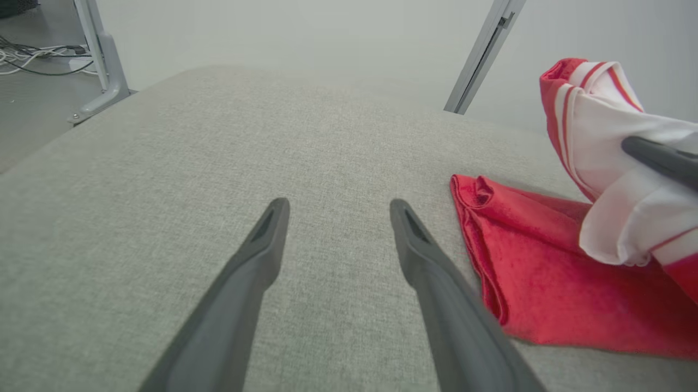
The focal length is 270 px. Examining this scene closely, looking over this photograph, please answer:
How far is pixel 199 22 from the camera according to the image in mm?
672

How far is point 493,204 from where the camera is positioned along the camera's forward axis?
201 mm

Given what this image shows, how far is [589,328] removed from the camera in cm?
16.3

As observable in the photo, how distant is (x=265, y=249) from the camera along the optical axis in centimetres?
7.9

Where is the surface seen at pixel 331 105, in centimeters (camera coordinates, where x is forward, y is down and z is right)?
(35.0, -10.9, -2.1)

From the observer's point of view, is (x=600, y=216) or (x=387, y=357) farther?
(x=600, y=216)

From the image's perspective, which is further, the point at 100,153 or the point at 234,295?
the point at 100,153

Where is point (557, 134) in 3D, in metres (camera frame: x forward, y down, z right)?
(0.191, -0.039, 0.153)

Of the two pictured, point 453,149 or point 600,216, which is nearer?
point 600,216

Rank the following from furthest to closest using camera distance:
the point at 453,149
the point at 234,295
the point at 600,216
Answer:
1. the point at 453,149
2. the point at 600,216
3. the point at 234,295

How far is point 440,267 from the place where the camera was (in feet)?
0.240

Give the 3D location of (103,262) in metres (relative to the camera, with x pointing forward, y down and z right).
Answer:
(0.149, 0.043, -0.140)

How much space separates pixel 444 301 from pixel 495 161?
11.32 inches

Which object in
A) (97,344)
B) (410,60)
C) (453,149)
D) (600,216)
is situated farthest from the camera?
(410,60)

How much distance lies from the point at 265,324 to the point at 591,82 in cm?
25.7

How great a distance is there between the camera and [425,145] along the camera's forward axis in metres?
0.308

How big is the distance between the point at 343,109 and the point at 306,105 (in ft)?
0.153

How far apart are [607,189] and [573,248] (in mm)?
55

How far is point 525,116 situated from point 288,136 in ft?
2.351

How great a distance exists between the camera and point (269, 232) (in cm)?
8.5

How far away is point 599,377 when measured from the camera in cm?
15.3

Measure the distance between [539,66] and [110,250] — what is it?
844 mm

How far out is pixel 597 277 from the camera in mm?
191
